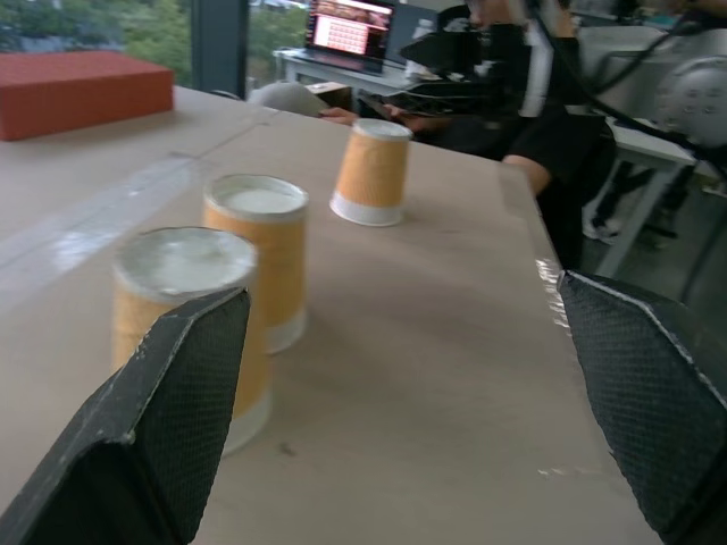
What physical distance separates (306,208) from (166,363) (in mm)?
190

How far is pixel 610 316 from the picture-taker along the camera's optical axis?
8.0cm

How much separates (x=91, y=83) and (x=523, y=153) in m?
0.688

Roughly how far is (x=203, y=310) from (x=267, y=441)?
0.145 m

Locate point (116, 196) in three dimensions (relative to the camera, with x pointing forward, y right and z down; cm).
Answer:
(36.9, -20.6, -6.5)

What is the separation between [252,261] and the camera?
185 mm

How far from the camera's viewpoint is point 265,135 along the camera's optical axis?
585mm

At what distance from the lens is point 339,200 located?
41.9cm

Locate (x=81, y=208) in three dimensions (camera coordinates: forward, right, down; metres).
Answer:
(0.345, -0.221, -0.052)

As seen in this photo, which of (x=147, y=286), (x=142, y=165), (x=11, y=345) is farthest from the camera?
(x=142, y=165)

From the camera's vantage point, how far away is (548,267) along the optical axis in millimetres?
409

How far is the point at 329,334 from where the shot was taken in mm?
274

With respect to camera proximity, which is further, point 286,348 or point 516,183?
point 516,183

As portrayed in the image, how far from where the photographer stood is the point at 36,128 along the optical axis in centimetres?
43.1

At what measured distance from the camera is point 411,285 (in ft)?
1.116

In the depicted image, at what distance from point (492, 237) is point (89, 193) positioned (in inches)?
14.33

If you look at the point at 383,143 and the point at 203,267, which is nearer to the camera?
the point at 203,267

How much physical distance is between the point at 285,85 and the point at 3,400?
777 mm

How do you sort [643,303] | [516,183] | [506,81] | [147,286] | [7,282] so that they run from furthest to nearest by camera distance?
[516,183], [506,81], [7,282], [147,286], [643,303]

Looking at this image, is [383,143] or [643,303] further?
[383,143]

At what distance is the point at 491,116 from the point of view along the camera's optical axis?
1.157ft

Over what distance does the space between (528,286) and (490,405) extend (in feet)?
0.504

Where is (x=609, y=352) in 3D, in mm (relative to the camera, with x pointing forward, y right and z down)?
(79, 43, 14)
